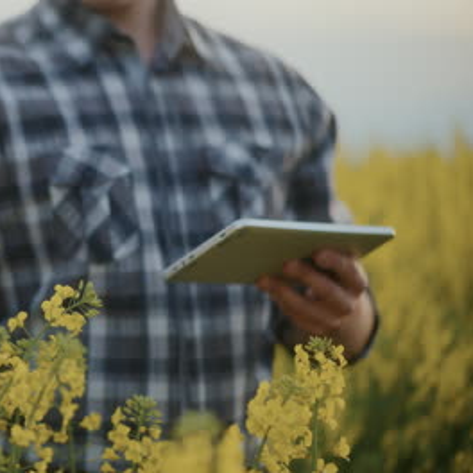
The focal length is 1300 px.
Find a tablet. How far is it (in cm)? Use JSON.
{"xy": [269, 249], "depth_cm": 140.6}
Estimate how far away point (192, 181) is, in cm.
167.9
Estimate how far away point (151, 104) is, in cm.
170.4
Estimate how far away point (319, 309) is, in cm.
159.0
